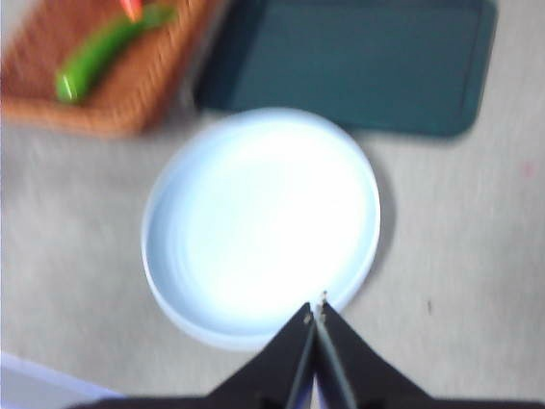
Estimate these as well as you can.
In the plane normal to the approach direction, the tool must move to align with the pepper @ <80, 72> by 23.3 cm to the left and 6.1 cm up.
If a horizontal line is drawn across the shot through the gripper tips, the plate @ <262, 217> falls above it.
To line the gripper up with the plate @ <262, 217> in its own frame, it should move 4.5 cm to the left and 5.0 cm down.
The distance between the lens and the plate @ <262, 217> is 36.7 cm.
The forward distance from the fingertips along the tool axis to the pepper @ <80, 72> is 34.7 cm.
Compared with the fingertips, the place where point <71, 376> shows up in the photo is lower.
